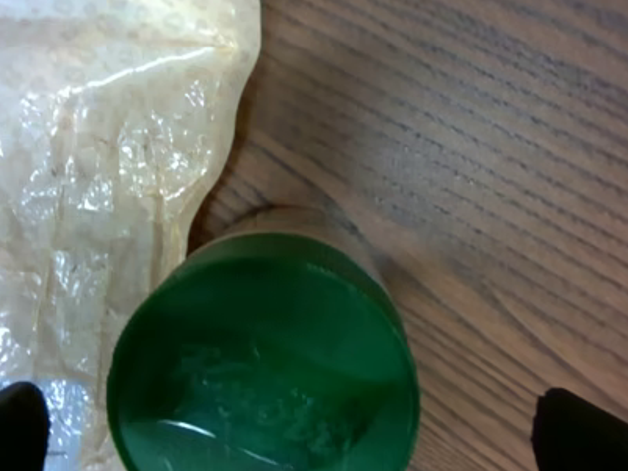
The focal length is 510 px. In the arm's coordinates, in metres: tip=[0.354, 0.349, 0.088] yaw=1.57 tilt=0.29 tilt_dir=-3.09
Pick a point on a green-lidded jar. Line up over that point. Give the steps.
Green-lidded jar: pixel (263, 382)
Going straight down, the gripper lands at: (302, 393)
Offset right in the picture ~ -0.007 m
Offset up in the picture ~ 0.002 m
Picture right, in the arm's axes = (cos(yaw), sin(yaw)) = (cos(1.57), sin(1.57)) = (0.001, 1.000)
Picture up, in the arm's axes = (-sin(yaw), cos(yaw)) = (-1.000, 0.001)
Move = offset right * picture right + offset up * picture up = -0.007 * (0.001, 1.000) + 0.002 * (-1.000, 0.001) = (-0.002, -0.007) m
New position = tip + move = (0.354, 0.349) + (-0.002, -0.007) = (0.352, 0.342) m
Length of the move = sqrt((-0.002)**2 + (-0.007)**2) = 0.007 m
Already lined up (within 0.02 m)? 0.007 < 0.02, so yes
